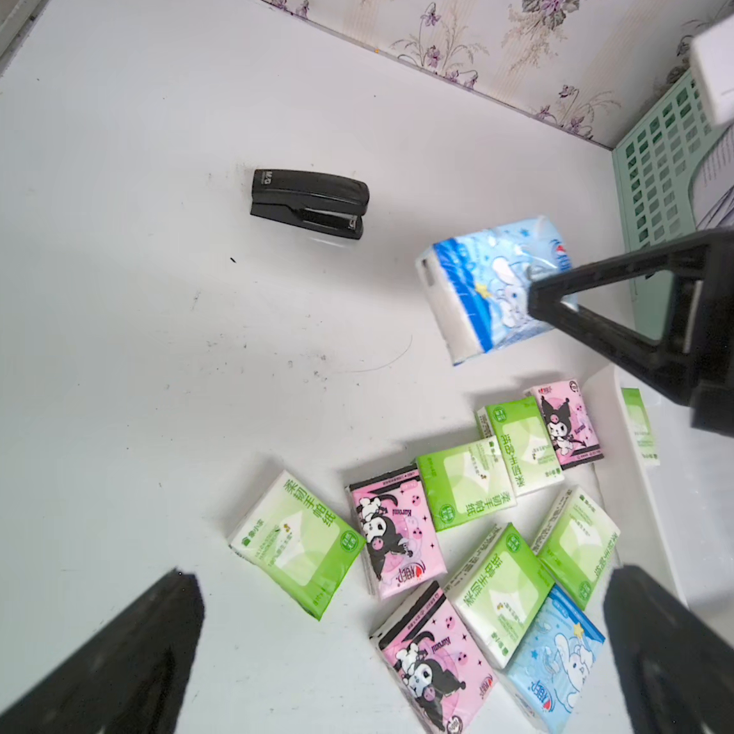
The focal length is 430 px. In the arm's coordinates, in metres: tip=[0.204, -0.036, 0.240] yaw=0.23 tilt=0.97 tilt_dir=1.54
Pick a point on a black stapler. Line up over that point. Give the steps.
Black stapler: at (318, 201)
Going straight down, the gripper lands at: (290, 576)
Gap right in the image: about -0.009 m (measured in the arm's xy plane; from this camera angle, the point appears right of the landing spot)
Gap up in the image: about 0.275 m
Image right, in the arm's axes = (cos(yaw), sin(yaw)) = (cos(0.23), sin(0.23)) = (0.974, 0.228)
Image up, in the arm's axes = (-sin(yaw), cos(yaw)) = (-0.228, 0.974)
Move = gap right * image right + gap up * image up = -0.009 * (0.974, 0.228) + 0.275 * (-0.228, 0.974) = (-0.071, 0.266) m
Goal = tip + move = (0.204, -0.036) + (-0.071, 0.266) = (0.133, 0.230) m
Length of the move = sqrt((-0.071)^2 + 0.266^2) = 0.275 m
Lined up to begin with (within 0.02 m)? 0.275 >= 0.02, so no
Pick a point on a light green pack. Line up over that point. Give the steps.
Light green pack: at (292, 535)
Going straight down, the gripper lands at: (290, 576)
Gap right in the image: about -0.001 m
Gap up in the image: about 0.022 m
Image right, in the arm's axes = (cos(yaw), sin(yaw)) = (cos(0.23), sin(0.23)) = (0.974, 0.228)
Image up, in the arm's axes = (-sin(yaw), cos(yaw)) = (-0.228, 0.974)
Move = gap right * image right + gap up * image up = -0.001 * (0.974, 0.228) + 0.022 * (-0.228, 0.974) = (-0.006, 0.021) m
Goal = tip + move = (0.204, -0.036) + (-0.006, 0.021) = (0.198, -0.015) m
Length of the move = sqrt((-0.006)^2 + 0.021^2) = 0.022 m
Lined up to begin with (within 0.02 m)? 0.022 >= 0.02, so no
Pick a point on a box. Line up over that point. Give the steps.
Box: at (501, 585)
Going straight down, the gripper lands at: (290, 576)
Gap right in the image: about 0.150 m
Gap up in the image: about -0.006 m
Image right, in the arm's axes = (cos(yaw), sin(yaw)) = (cos(0.23), sin(0.23)) = (0.974, 0.228)
Image up, in the arm's axes = (-sin(yaw), cos(yaw)) = (-0.228, 0.974)
Move = gap right * image right + gap up * image up = 0.150 * (0.974, 0.228) + (-0.006) * (-0.228, 0.974) = (0.147, 0.028) m
Goal = tip + move = (0.204, -0.036) + (0.147, 0.028) = (0.351, -0.008) m
Length of the move = sqrt(0.147^2 + 0.028^2) = 0.150 m
Lined up to begin with (within 0.02 m)? 0.150 >= 0.02, so no
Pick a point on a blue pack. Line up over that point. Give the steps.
Blue pack: at (548, 668)
Going straight down, the gripper lands at: (290, 576)
Gap right in the image: about 0.182 m
Gap up in the image: about -0.054 m
Image right, in the arm's axes = (cos(yaw), sin(yaw)) = (cos(0.23), sin(0.23)) = (0.974, 0.228)
Image up, in the arm's axes = (-sin(yaw), cos(yaw)) = (-0.228, 0.974)
Move = gap right * image right + gap up * image up = 0.182 * (0.974, 0.228) + (-0.054) * (-0.228, 0.974) = (0.190, -0.011) m
Goal = tip + move = (0.204, -0.036) + (0.190, -0.011) = (0.394, -0.047) m
Length of the move = sqrt(0.190^2 + (-0.011)^2) = 0.190 m
Lined up to begin with (within 0.02 m)? 0.190 >= 0.02, so no
